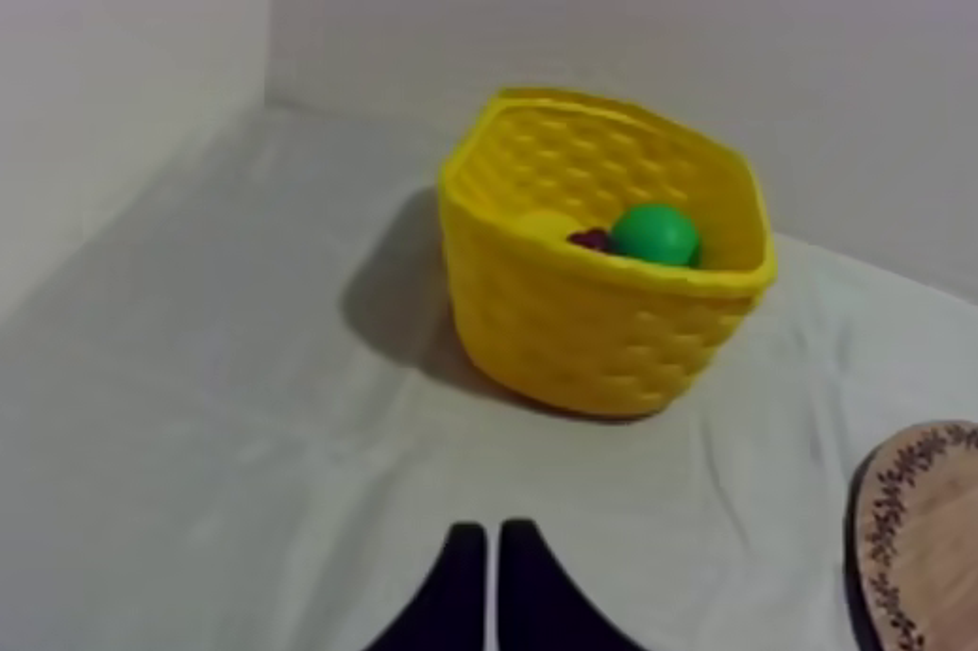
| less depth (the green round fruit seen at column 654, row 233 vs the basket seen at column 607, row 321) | The basket |
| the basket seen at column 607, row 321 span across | 17.2 centimeters |
